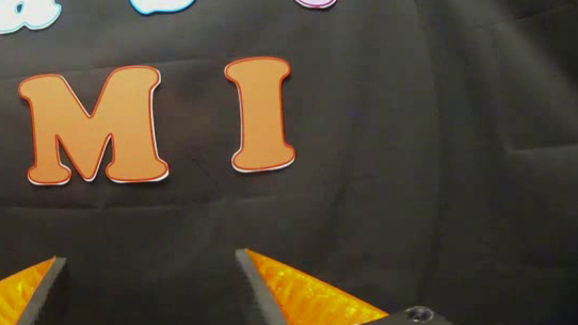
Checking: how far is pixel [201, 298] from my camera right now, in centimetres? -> 87.4
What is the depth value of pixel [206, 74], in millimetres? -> 826
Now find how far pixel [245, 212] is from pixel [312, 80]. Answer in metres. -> 0.422
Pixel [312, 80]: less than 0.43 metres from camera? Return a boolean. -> false
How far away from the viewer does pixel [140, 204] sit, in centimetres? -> 80.8
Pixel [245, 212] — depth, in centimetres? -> 87.9
